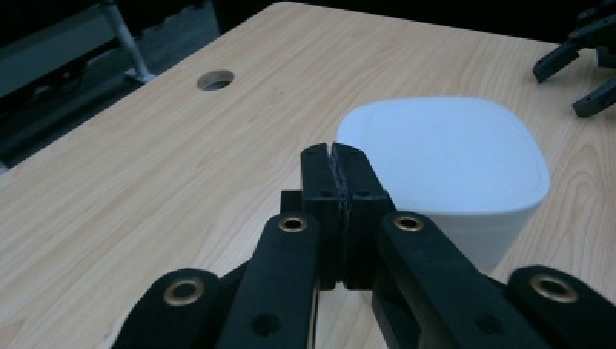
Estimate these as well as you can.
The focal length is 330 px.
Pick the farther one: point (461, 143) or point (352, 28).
Point (352, 28) is further away.
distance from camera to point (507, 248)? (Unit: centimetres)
I'd estimate 15.5 centimetres.
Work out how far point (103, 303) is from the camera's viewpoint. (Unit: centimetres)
That's 23.6 centimetres.
